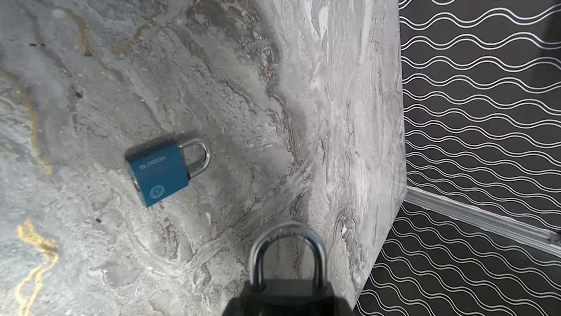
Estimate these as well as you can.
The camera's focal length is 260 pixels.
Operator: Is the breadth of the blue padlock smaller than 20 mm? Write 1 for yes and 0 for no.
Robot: 0
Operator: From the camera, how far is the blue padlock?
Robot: 189 mm
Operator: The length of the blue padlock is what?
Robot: 62 mm
